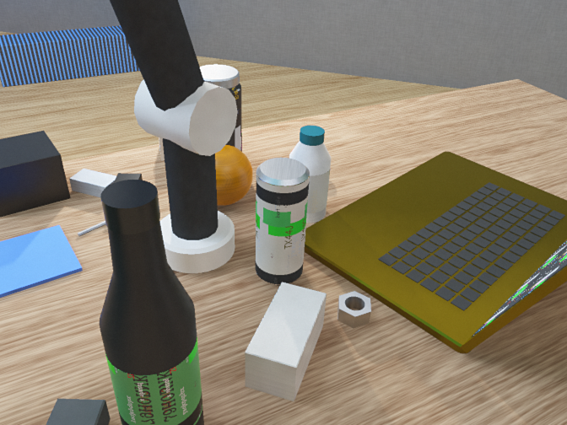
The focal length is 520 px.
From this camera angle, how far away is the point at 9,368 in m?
0.472

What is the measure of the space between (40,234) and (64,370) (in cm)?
21.5

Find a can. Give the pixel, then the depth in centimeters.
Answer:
[281,219], 51.9 centimeters

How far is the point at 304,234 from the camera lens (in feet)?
1.805

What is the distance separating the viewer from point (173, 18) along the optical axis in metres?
0.431

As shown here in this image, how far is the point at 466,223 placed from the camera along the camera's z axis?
2.170 ft

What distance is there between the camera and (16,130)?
2.275 m

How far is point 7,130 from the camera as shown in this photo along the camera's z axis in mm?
2272

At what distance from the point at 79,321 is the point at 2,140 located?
307 millimetres

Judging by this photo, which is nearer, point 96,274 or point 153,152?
point 96,274

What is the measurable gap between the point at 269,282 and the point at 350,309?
97 mm

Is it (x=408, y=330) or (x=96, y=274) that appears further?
(x=96, y=274)

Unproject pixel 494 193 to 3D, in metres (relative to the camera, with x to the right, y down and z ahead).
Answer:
(0.295, -0.027, 0.726)

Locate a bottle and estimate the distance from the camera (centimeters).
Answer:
[148,316], 31.4 centimeters

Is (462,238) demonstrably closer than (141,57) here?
No

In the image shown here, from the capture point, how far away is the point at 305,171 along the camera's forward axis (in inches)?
20.23

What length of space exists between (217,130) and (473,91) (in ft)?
2.505

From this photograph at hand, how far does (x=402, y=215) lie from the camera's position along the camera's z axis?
2.211 feet

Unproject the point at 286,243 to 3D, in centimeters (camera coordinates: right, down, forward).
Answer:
(0.3, 3.2, 53.7)

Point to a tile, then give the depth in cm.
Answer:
[25,262], 58.4 cm
